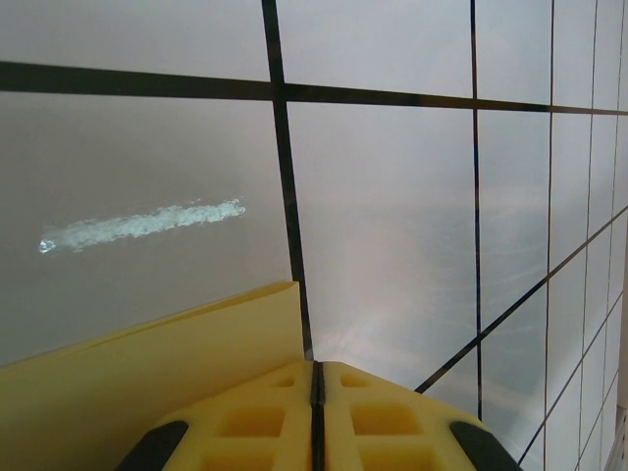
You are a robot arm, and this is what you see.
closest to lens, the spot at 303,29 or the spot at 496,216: the spot at 303,29
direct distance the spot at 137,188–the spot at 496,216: 15.6 centimetres
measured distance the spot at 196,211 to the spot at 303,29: 5.0 centimetres
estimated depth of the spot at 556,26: 21.6 centimetres
